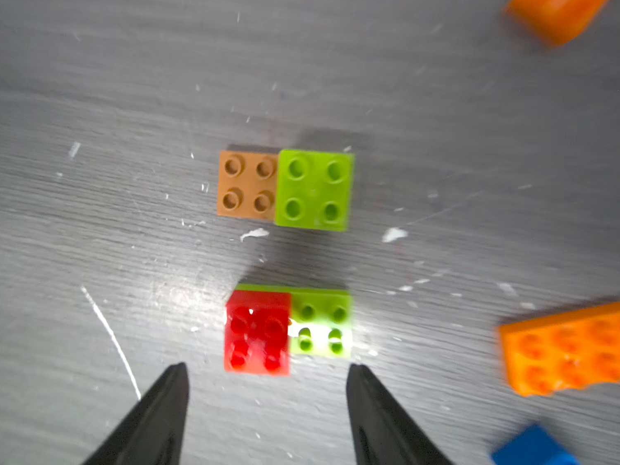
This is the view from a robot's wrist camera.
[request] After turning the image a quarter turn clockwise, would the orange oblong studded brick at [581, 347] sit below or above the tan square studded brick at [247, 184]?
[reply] below
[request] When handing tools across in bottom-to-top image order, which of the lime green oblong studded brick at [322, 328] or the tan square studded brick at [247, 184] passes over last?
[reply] the tan square studded brick
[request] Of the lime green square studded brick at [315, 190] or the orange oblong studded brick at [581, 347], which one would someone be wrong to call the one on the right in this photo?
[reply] the lime green square studded brick
